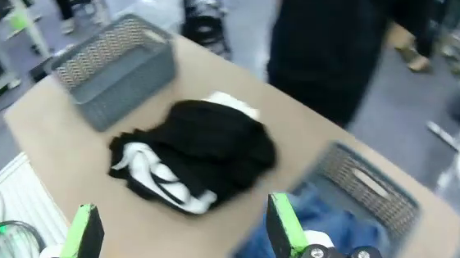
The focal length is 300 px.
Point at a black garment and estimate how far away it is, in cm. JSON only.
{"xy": [218, 150], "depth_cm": 52.9}
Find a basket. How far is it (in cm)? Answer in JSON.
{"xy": [125, 81], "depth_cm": 68.4}
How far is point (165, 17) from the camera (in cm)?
230.0
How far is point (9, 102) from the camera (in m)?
2.08
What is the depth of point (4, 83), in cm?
207.7
